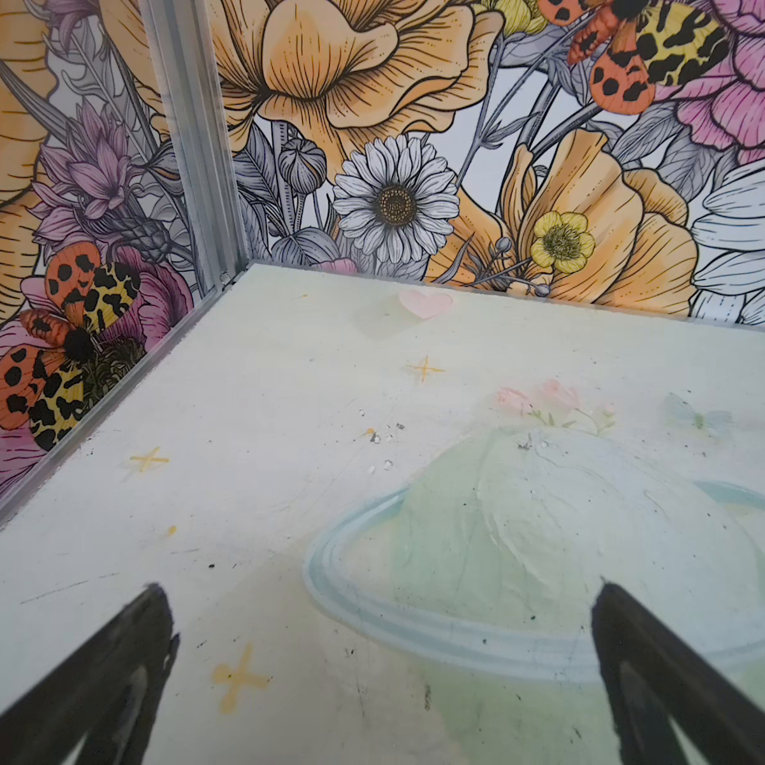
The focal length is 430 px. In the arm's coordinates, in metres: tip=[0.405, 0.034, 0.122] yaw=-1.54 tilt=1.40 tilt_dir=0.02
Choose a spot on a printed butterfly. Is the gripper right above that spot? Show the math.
Printed butterfly: at (91, 291)
Going straight down, the gripper lands: below the image
Offset right in the image: about -0.228 m
Offset up in the image: about 0.266 m
Image right, in the arm's axes = (cos(yaw), sin(yaw)) = (cos(-1.54), sin(-1.54)) = (0.031, -1.000)
Image up, in the arm's axes = (-sin(yaw), cos(yaw)) = (1.000, 0.031)
Move = offset right * image right + offset up * image up = -0.228 * (0.031, -1.000) + 0.266 * (1.000, 0.031) = (0.259, 0.236) m
Target = tip + move = (0.405, 0.034) + (0.259, 0.236) = (0.664, 0.270) m
Distance to move = sqrt(0.259^2 + 0.236^2) = 0.350 m
Lined up (within 0.02 m)? 0.350 >= 0.02, so no
